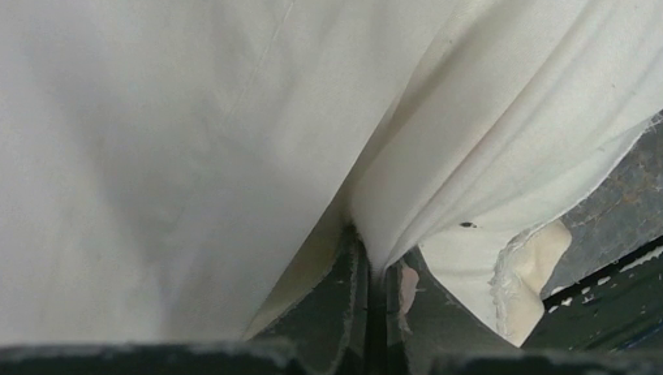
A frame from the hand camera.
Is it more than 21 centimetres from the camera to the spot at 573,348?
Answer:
yes
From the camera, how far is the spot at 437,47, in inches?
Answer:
5.1
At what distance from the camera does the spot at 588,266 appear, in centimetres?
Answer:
39.4
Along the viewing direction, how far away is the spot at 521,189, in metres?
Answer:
0.149
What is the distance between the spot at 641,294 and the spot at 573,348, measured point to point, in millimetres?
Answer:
68
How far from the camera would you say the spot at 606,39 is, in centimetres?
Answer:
14.0
